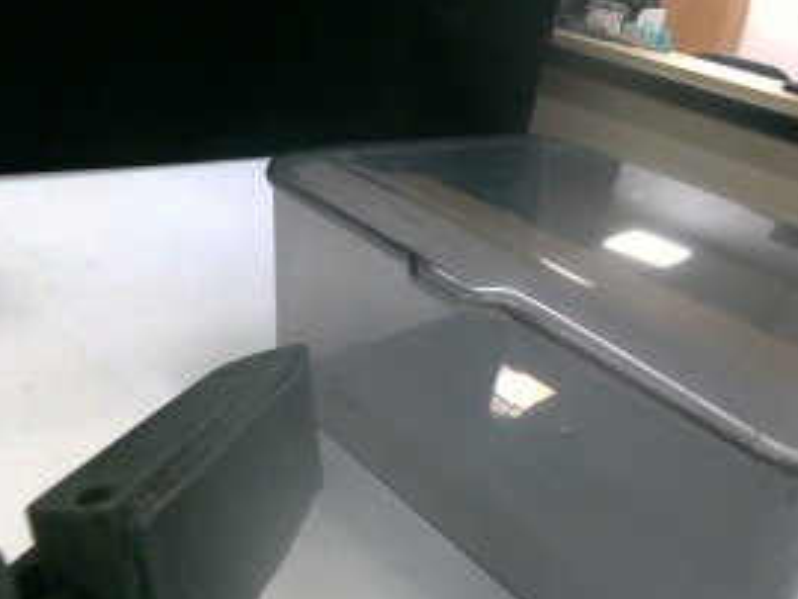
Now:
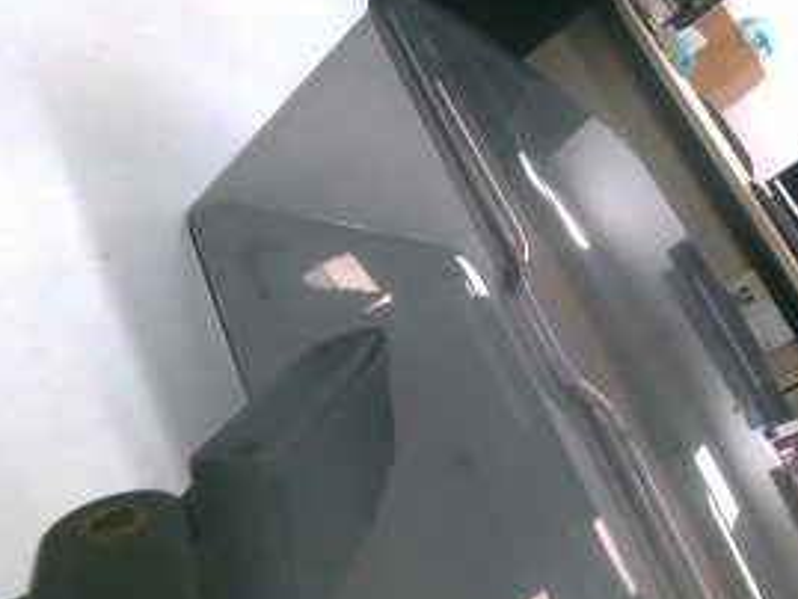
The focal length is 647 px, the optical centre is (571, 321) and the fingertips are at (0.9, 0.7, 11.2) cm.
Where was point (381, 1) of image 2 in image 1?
[275, 175]
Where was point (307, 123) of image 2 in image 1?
[305, 278]
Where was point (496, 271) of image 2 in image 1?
[406, 268]
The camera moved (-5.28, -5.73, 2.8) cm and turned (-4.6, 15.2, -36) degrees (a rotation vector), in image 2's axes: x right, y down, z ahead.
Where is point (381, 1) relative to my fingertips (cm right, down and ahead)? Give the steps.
In image 1: (275, 175)
Lens distortion: small
With the camera's turn undone = (275, 175) rotated by (4.6, -15.2, 36) degrees = (231, -138)
Parallax in x = 231 - 381 = -150 px
Pixels from centre = 231 - 571 = -340 px
Depth = (focal length * move right - pixels from centre * move ahead) / parallax = (647 * (-5.28) - (-340) * 2.8) / (-150) = (-3416.16 - (-952)) / (-150) = -2464.16 / (-150) = 16.4 cm
Right of the camera = (x - centre x) * depth / focal length = (381 - 571) * 16.4 / 647 = -4.8 cm
Down from the camera = (y - centre y) * depth / focal length = (1 - 321) * 16.4 / 647 = -8.1 cm
Offset = (right, down, depth) - fingertips = (-4.8, -8.1, 16.4) - (0.9, 0.7, 11.2) = (-5.7, -8.8, 5.2) cm
Between the fingers? no
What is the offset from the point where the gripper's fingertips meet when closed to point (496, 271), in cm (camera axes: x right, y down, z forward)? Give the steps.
In image 1: (406, 268)
Lens distortion: small
With the camera's turn undone = (406, 268) rotated by (4.6, -15.2, 36) degrees = (303, 57)
Parallax in y = 57 - 271 = -214 px
Pixels from centre = 57 - 321 = -264 px
Depth = (focal length * move down - pixels from centre * move ahead) / parallax = (647 * (-5.73) - (-264) * 2.8) / (-214) = (-3707.31 - (-739.2)) / (-214) = -2968.11 / (-214) = 13.9 cm
Right of the camera = (x - centre x) * depth / focal length = (496 - 571) * 13.9 / 647 = -1.6 cm
Down from the camera = (y - centre y) * depth / focal length = (271 - 321) * 13.9 / 647 = -1.1 cm
Offset = (right, down, depth) - fingertips = (-1.6, -1.1, 13.9) - (0.9, 0.7, 11.2) = (-2.5, -1.8, 2.7) cm
Between the fingers? no
